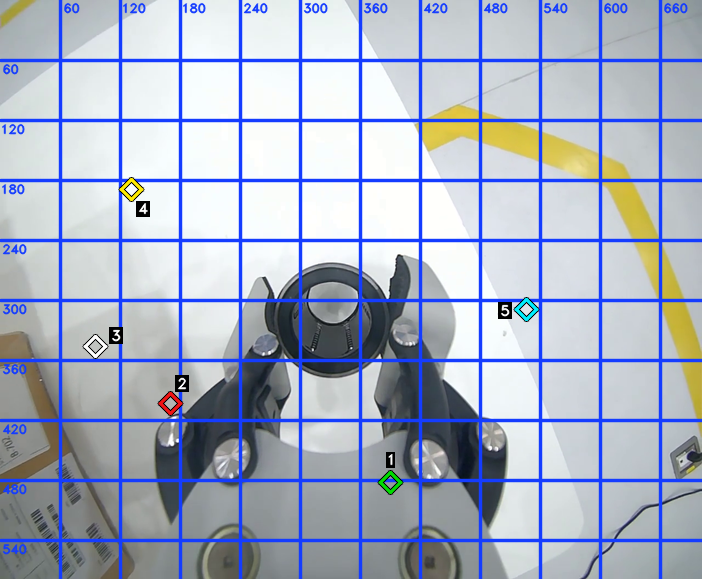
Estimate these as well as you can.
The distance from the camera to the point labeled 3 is 206 mm.
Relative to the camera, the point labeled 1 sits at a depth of 55 mm.
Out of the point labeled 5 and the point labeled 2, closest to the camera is the point labeled 2.
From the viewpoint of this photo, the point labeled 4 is 205 mm away.
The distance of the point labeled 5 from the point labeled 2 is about 877 mm.
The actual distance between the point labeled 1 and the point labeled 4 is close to 263 mm.
